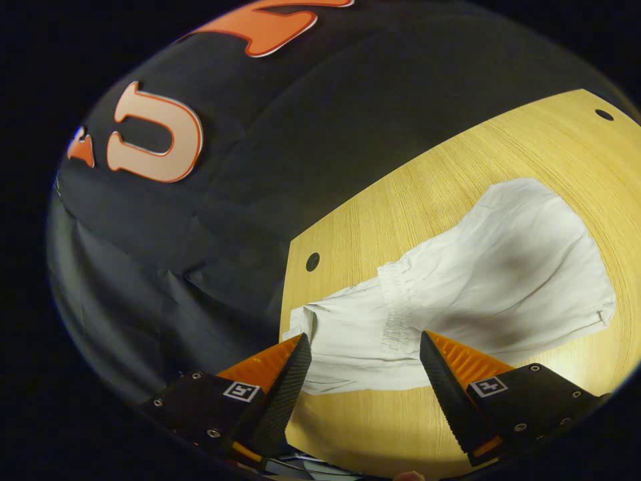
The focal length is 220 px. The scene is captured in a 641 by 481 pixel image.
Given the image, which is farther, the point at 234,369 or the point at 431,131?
the point at 431,131

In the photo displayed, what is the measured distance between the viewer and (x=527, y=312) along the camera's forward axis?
0.396 ft

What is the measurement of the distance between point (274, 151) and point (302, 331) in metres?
0.400

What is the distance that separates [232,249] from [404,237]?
0.520m

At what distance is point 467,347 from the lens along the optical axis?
92 millimetres

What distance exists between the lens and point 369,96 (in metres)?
0.284

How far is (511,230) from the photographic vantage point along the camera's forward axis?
0.162m

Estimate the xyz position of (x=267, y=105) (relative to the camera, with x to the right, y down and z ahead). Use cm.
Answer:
(-10.5, -26.3, 29.4)

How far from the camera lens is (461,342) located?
0.562ft

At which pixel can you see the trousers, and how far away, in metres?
(491, 280), 0.168 metres

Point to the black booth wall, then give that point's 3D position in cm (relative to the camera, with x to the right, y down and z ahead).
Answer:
(197, 234), at (-37.9, -2.4, 57.9)

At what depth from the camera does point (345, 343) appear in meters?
0.285

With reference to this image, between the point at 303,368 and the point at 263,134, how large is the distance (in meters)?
0.410

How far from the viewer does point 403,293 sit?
258mm

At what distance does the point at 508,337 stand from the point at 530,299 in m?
0.050

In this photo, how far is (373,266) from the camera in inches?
13.61

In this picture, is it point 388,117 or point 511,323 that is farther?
point 388,117

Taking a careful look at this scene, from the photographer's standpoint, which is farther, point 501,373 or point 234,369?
point 234,369

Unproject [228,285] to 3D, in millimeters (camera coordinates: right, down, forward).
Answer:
(-328, 172, 683)

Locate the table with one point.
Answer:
(625, 200)

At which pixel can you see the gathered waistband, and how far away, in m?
(394,307), 0.256 m
